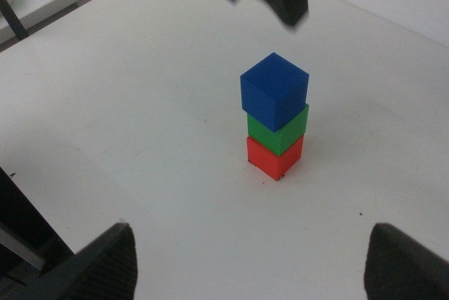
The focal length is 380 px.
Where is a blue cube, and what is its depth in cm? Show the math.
Location: (274, 83)
Edges: (247, 71), (301, 110)
Apparent span = √((301 - 247)² + (110 - 71)²) = 67 px
Physical span ≈ 7.1 cm
Distance = focal length × physical span / apparent span = 380 × 7.1 / 67 = 40.3 cm
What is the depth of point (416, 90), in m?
0.550
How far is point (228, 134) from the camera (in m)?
0.526
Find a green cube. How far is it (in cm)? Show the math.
Location: (277, 140)
Edges: (252, 137), (305, 128)
Apparent span = √((305 - 252)² + (137 - 128)²) = 54 px
Physical span ≈ 6.2 cm
Distance = focal length × physical span / apparent span = 380 × 6.2 / 54 = 43.6 cm
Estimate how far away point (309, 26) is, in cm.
64.0
